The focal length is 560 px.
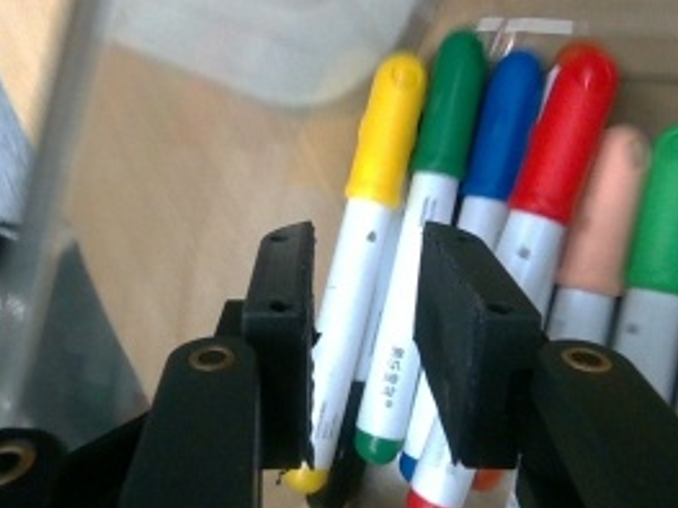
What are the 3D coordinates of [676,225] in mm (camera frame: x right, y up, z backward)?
(89, 8, -152)

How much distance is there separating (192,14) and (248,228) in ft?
0.309

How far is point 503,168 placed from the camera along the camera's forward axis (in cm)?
16.8

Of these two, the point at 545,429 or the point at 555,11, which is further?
the point at 555,11

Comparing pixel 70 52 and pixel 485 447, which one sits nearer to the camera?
pixel 485 447

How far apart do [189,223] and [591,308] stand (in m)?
0.153

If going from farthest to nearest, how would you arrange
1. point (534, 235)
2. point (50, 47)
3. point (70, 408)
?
point (50, 47), point (70, 408), point (534, 235)

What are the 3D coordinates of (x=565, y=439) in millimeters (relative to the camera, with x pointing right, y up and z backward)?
(25, -21, -63)

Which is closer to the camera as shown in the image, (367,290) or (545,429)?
(545,429)

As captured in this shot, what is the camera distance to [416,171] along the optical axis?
6.81 inches

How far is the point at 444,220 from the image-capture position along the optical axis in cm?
17.3

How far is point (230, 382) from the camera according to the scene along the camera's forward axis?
6.7 cm

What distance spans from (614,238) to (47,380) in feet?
0.781

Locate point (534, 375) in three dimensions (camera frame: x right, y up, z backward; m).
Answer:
(0.025, -0.016, -0.075)

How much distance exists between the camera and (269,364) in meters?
0.077

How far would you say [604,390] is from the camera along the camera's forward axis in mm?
67

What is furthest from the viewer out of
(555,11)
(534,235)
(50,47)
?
(50,47)

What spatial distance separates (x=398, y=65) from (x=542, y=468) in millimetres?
130

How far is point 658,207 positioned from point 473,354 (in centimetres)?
10.6

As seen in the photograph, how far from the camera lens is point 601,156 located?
0.160m

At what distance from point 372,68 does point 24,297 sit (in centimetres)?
19.6

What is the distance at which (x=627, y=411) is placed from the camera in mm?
64

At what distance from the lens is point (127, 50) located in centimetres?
24.9
